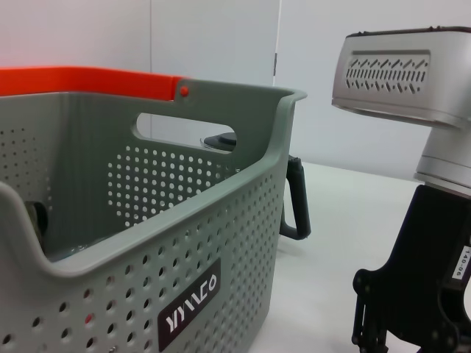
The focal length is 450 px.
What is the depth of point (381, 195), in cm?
72.5
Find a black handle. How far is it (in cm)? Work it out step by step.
Pixel: (295, 172)
Opposite edges: (294, 239), (303, 167)
Apparent size = √((303 - 294)² + (239 - 167)²) = 73 px
True size ≈ 8.2 cm
Distance from the camera = focal length × true size / apparent size = 450 × 8.2 / 73 = 50.5 cm
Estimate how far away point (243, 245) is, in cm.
27.5
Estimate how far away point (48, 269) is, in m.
0.132
